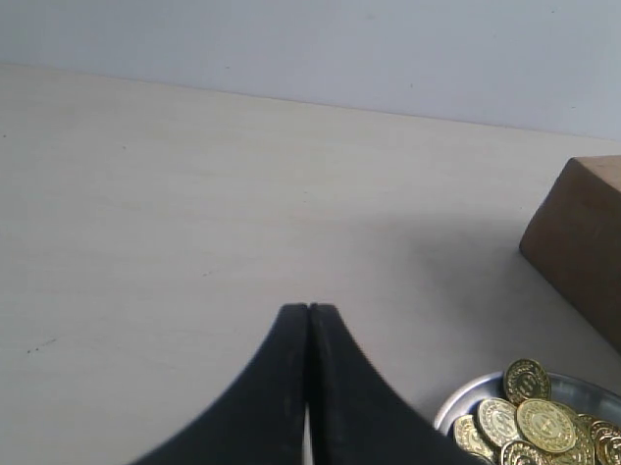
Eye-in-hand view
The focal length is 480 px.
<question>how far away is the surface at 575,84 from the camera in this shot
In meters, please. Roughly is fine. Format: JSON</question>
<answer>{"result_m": 0.68}</answer>
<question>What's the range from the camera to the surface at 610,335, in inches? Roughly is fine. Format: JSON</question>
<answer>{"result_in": 15}</answer>
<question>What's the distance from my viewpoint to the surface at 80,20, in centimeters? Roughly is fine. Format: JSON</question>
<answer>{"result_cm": 58}</answer>
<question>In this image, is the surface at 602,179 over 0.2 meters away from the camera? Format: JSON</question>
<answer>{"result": true}</answer>
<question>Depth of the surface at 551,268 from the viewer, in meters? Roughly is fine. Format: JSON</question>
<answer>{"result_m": 0.43}</answer>
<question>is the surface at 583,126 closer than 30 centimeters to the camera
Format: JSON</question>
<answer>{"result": false}</answer>
